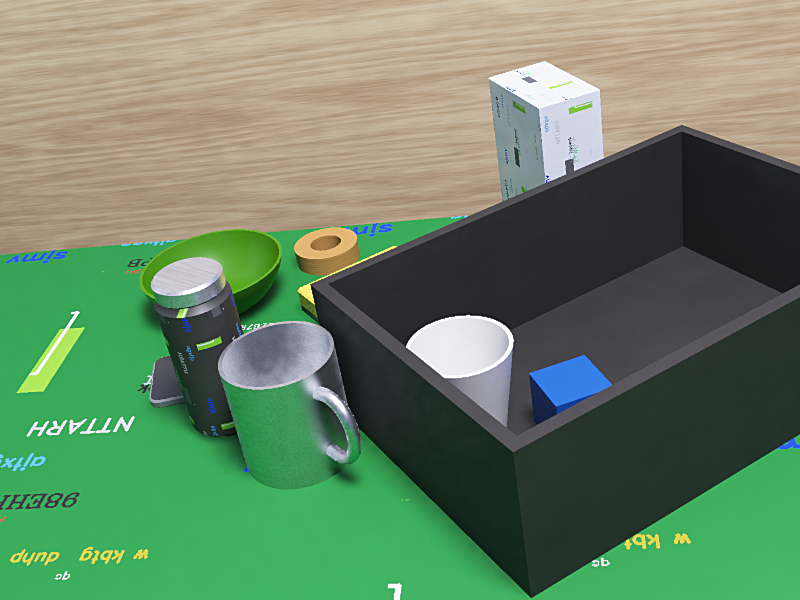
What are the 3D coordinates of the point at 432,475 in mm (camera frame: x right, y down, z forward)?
(23, 122, 729)

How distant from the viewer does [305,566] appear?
2.343 feet

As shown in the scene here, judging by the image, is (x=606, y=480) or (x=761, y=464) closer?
(x=606, y=480)

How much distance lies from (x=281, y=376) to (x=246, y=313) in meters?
0.196

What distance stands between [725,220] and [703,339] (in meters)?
0.295

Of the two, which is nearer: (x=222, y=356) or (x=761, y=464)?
(x=761, y=464)

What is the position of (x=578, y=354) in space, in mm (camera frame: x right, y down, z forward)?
(148, 45, 868)

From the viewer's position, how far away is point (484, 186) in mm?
1473

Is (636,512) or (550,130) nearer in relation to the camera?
(636,512)

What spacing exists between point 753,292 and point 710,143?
0.134m

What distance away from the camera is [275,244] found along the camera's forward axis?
3.387 ft

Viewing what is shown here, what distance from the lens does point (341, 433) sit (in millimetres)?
785

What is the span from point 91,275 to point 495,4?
60.8 centimetres

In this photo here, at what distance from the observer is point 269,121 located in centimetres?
145.7

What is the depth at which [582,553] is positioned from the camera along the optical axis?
0.670 meters

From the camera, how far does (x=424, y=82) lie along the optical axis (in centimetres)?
140.1

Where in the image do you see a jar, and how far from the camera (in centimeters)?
[198,336], 79.4 centimeters

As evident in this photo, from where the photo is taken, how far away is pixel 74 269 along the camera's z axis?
3.771ft
